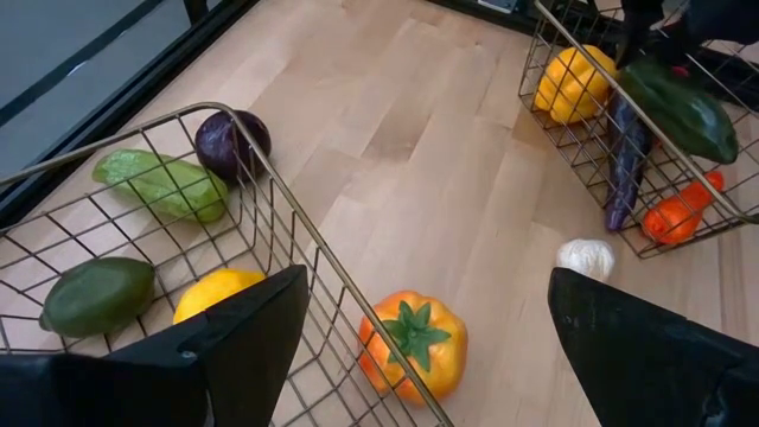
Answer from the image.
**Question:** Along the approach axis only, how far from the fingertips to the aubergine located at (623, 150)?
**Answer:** About 0.303 m.

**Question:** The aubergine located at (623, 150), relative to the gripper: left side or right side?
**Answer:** Right, I think.

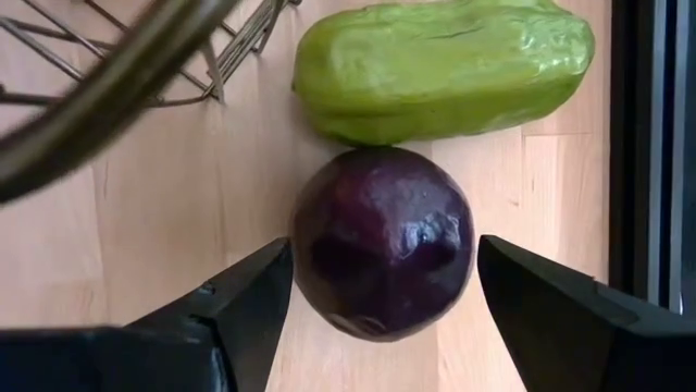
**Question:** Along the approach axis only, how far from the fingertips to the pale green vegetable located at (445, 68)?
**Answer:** About 0.027 m.

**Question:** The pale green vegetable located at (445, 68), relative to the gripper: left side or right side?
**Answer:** Right, I think.

